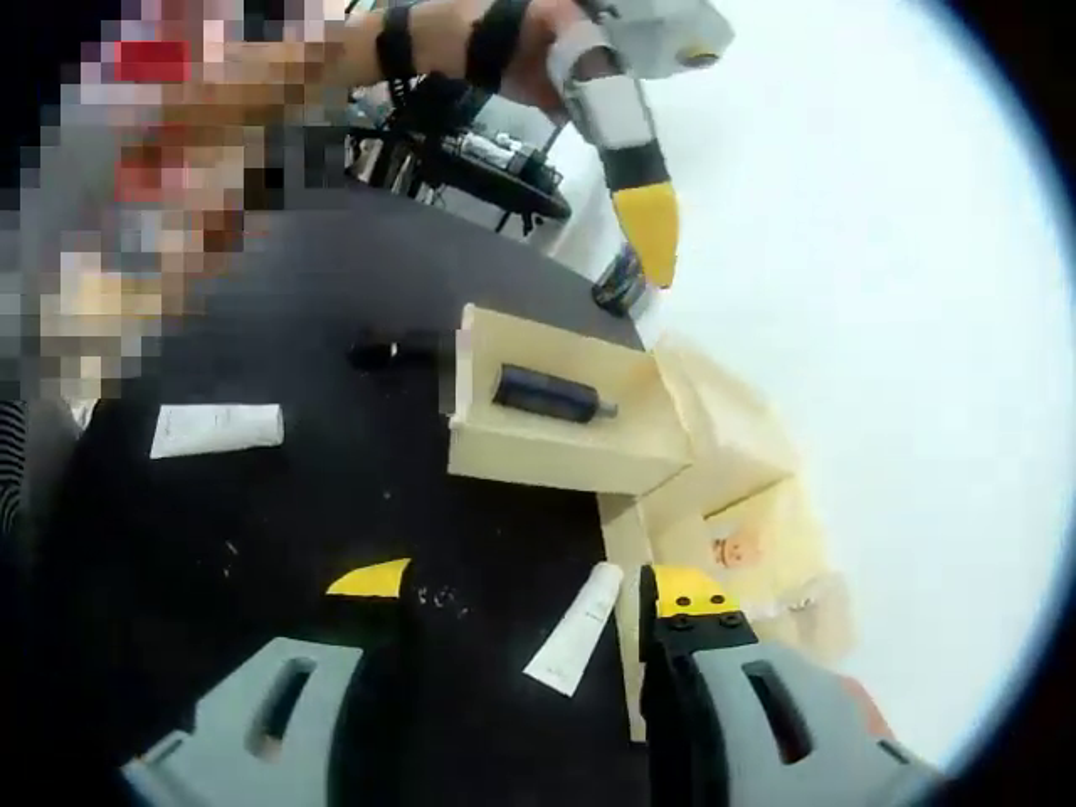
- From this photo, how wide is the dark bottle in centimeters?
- 3.4 cm
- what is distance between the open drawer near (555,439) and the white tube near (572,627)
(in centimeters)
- 14.6 cm
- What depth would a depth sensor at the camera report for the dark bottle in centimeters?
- 29.3 cm
